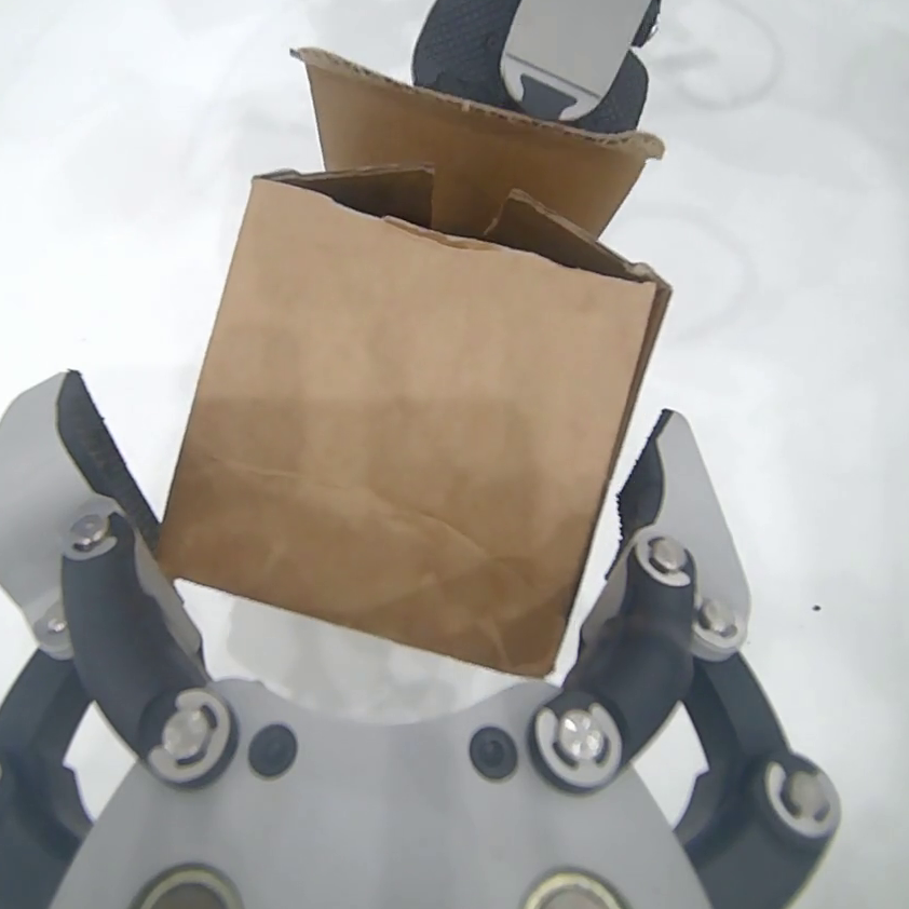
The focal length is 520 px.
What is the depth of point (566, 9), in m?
0.084
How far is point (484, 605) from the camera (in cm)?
9.5
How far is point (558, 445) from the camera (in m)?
0.096
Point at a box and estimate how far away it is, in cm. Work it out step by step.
Position in the image: (416, 396)
Endpoints: (212, 335), (615, 455)
Size in the image = sqrt((615 - 212)**2 + (455 - 335)**2) = 420 px
Physical size ~ 8.0 cm
Distance from the camera = focal length * physical size / size in the image = 520 * 8.0 / 420 = 9.9 cm
